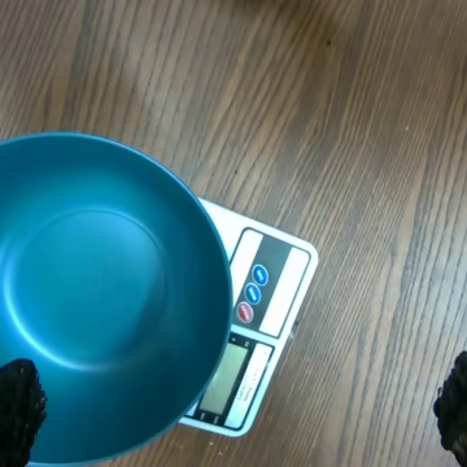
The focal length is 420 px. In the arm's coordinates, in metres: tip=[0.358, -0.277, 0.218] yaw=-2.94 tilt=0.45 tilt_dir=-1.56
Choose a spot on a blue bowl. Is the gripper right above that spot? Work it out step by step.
Blue bowl: pixel (56, 265)
Spot straight below the gripper: (225, 297)
Gap right in the picture ≈ -0.105 m
Gap up in the picture ≈ 0.011 m
Picture right, in the arm's axes = (cos(yaw), sin(yaw)) = (cos(-2.94), sin(-2.94)) = (-0.980, -0.200)
Picture up, in the arm's axes = (-sin(yaw), cos(yaw)) = (0.200, -0.980)
Move = gap right · picture right + gap up · picture up = -0.105 · (-0.980, -0.200) + 0.011 · (0.200, -0.980) = (0.105, 0.010) m
Target = tip + move = (0.358, -0.277) + (0.105, 0.010) = (0.463, -0.267) m
Length of the move = √(0.105² + 0.010²) = 0.105 m
Lined up (within 0.02 m)? 0.105 ≥ 0.02, so no
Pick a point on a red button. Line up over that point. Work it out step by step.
Red button: pixel (243, 310)
Spot straight below the gripper: (225, 297)
Gap right in the picture ≈ 0.017 m
Gap up in the picture ≈ -0.024 m
Picture right, in the arm's axes = (cos(yaw), sin(yaw)) = (cos(-2.94), sin(-2.94)) = (-0.980, -0.200)
Picture up, in the arm's axes = (-sin(yaw), cos(yaw)) = (0.200, -0.980)
Move = gap right · picture right + gap up · picture up = 0.017 · (-0.980, -0.200) + (-0.024) · (0.200, -0.980) = (-0.021, 0.020) m
Target = tip + move = (0.358, -0.277) + (-0.021, 0.020) = (0.337, -0.257) m
Length of the move = √((-0.021)² + 0.020²) = 0.029 m
Lined up already (within 0.02 m)? 0.029 ≥ 0.02, so no
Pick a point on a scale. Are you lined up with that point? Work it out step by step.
Scale: pixel (271, 258)
Spot straight below the gripper: (225, 297)
Gap right in the picture ≈ 0.036 m
Gap up in the picture ≈ 0.013 m
Picture right, in the arm's axes = (cos(yaw), sin(yaw)) = (cos(-2.94), sin(-2.94)) = (-0.980, -0.200)
Picture up, in the arm's axes = (-sin(yaw), cos(yaw)) = (0.200, -0.980)
Move = gap right · picture right + gap up · picture up = 0.036 · (-0.980, -0.200) + 0.013 · (0.200, -0.980) = (-0.033, -0.020) m
Target = tip + move = (0.358, -0.277) + (-0.033, -0.020) = (0.325, -0.297) m
Length of the move = √((-0.033)² + (-0.020)²) = 0.039 m
Lined up (within 0.02 m)? 0.039 ≥ 0.02, so no
